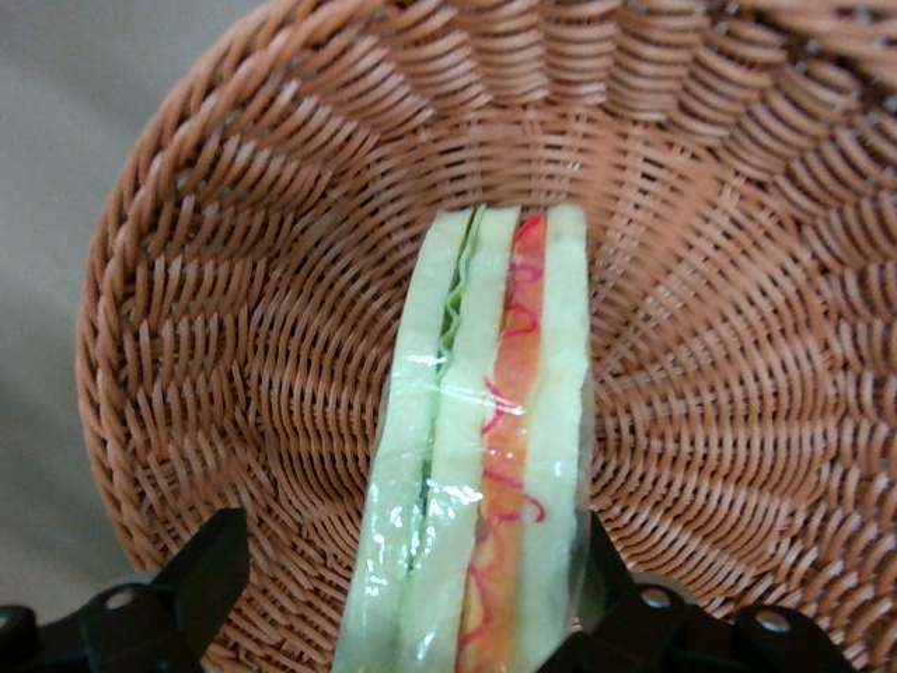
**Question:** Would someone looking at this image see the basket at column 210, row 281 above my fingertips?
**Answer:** Yes.

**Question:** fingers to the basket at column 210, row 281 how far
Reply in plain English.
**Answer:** Measured at the fingertips, my distance to the basket at column 210, row 281 is 10.4 cm.

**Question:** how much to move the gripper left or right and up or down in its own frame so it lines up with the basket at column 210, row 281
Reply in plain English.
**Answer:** The in-plane displacement from the gripper axis to the basket at column 210, row 281 amounts to 7.0 cm to the left and 6.9 cm up.

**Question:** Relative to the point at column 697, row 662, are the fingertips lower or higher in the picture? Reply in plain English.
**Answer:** In the picture, the fingertips appear higher than the point at column 697, row 662.

